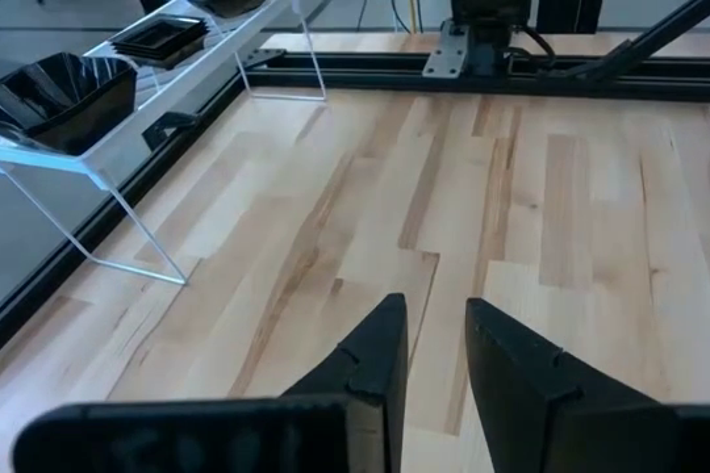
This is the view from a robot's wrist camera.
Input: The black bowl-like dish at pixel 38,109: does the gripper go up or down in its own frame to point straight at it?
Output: Up
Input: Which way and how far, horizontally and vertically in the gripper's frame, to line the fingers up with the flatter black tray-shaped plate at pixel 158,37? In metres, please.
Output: Left: 0.24 m; up: 0.10 m
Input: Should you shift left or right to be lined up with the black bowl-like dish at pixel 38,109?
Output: Left
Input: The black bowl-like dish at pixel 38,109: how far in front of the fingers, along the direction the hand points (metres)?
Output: 0.23 m
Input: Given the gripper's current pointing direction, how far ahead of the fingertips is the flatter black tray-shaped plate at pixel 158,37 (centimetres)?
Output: 34 cm
